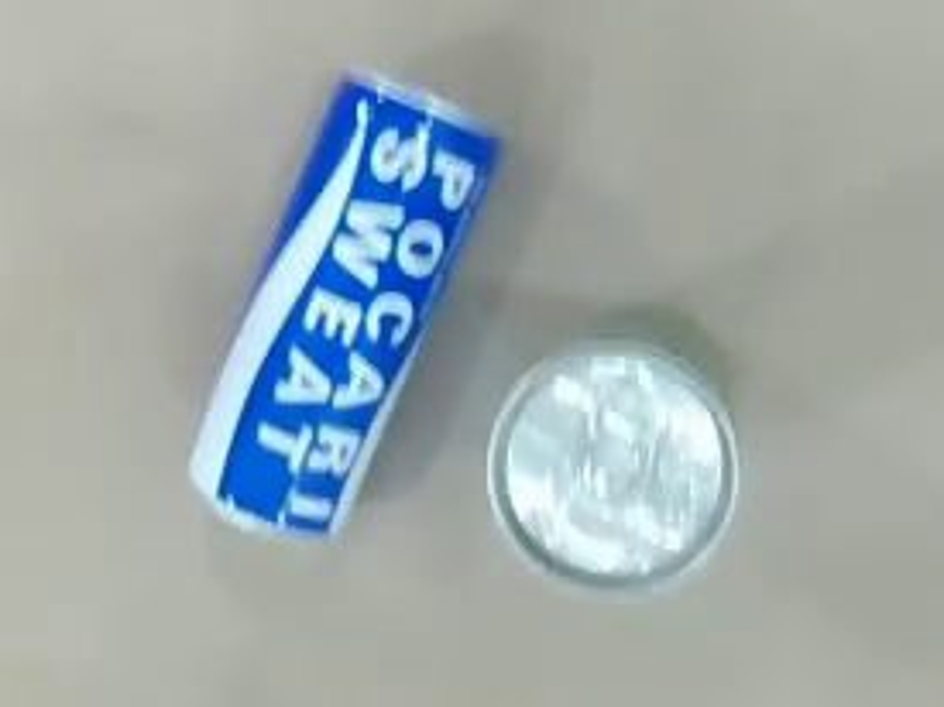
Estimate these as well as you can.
Width across the blue can near 399,166, please. Use centimeters. Answer in JSON.

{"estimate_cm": 4.9}

What's the actual width across the silver-ended can near 612,458 in centimeters? Answer in JSON.

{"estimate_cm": 5.1}

Please compare the blue can near 399,166 and the silver-ended can near 612,458 and say which is nearer to the camera. Answer in JSON.

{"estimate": "silver-ended can"}

what is distance between the blue can near 399,166 and the silver-ended can near 612,458
Use centimeters. Answer in JSON.

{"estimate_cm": 12.1}

